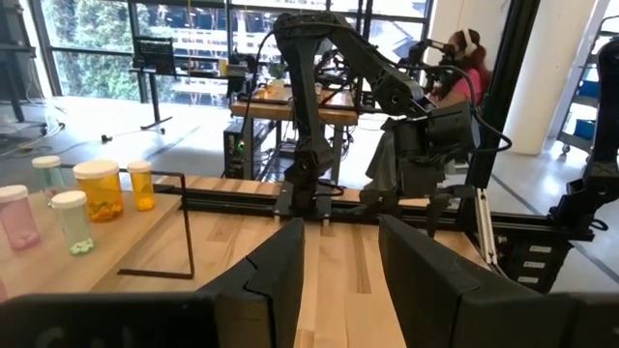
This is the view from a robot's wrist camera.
Q: which way to nudge the arm for the small bottle at (20, 230), left or right
A: left
Q: how far is the white cap at (93, 169) in front of gripper along the direction its pointing
(in centimeters)
A: about 23.9 centimeters
Q: Tell me the sideways offset of the white cap at (93, 169) relative to the end effector. (in centimeters)
A: left: 26.2 centimeters
Q: How far from the camera would you say the small bottle at (20, 230) is, in centimeters?
A: about 31.3 centimeters
